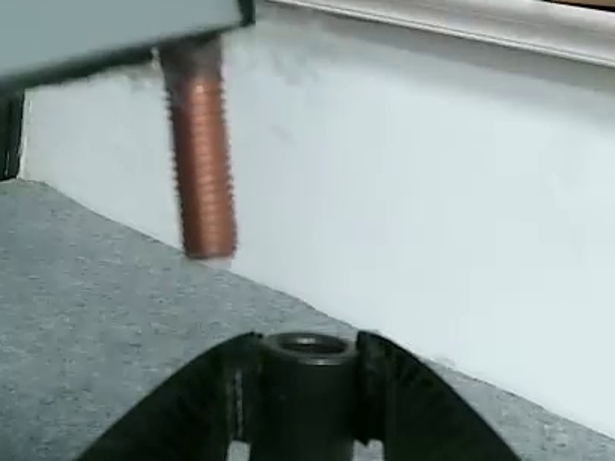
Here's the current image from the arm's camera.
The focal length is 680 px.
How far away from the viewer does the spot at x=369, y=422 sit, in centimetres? 11.1 centimetres.
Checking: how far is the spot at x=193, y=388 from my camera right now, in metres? 0.102 metres.
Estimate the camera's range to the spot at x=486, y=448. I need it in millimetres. 91 millimetres.
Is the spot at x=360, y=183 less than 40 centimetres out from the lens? No.
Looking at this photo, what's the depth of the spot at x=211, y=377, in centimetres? 10.4 centimetres.
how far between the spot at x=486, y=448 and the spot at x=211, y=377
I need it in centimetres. 4.1 centimetres.
